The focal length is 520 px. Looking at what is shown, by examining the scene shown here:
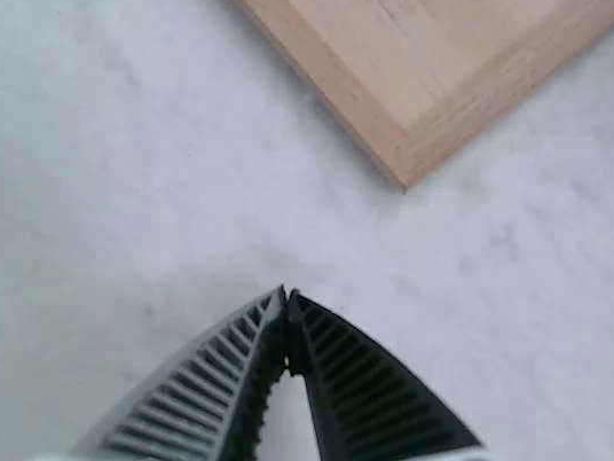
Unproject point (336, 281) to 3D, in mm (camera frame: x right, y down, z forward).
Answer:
(8, 14, 147)

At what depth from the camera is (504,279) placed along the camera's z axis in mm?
144

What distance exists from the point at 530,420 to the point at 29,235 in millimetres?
150

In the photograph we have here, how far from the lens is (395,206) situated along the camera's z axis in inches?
5.66

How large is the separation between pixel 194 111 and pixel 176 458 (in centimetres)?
9.5

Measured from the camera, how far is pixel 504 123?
14.5 centimetres

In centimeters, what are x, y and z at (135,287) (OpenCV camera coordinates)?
(-4.9, 1.6, 15.1)

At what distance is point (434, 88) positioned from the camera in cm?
14.5

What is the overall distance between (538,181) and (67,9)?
14.5 cm

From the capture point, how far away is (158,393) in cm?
9.5

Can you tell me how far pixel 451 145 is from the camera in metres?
0.144

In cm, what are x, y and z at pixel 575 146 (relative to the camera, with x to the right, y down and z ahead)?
(7.3, -2.3, 14.3)

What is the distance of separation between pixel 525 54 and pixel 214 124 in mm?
89

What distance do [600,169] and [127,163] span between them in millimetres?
132

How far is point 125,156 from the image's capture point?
0.149m

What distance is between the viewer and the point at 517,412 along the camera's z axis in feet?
0.471

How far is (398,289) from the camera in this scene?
0.146 metres

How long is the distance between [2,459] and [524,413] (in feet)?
0.484
